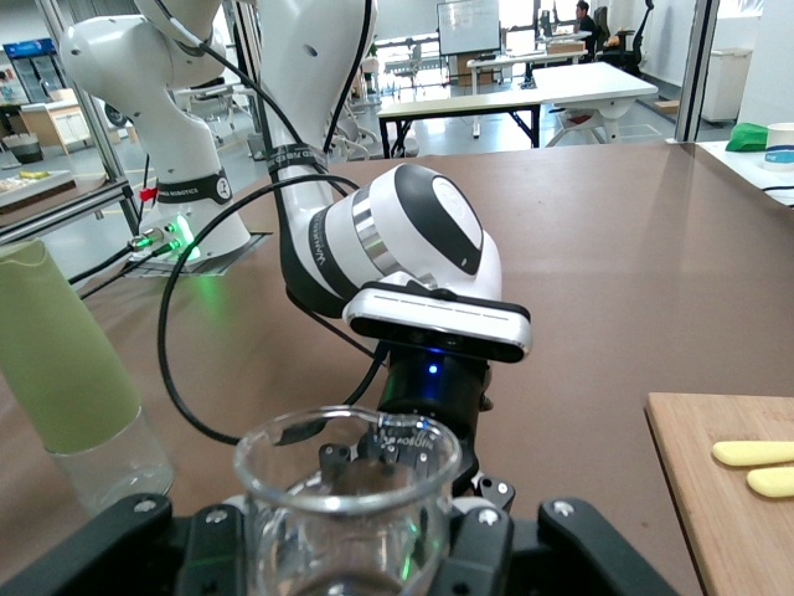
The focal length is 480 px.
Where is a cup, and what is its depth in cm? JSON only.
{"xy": [349, 484], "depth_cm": 13.6}
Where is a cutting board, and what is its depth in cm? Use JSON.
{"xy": [740, 530], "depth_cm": 31.7}
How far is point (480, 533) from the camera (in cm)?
10.6
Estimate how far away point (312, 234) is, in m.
0.402
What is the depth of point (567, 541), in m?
0.096
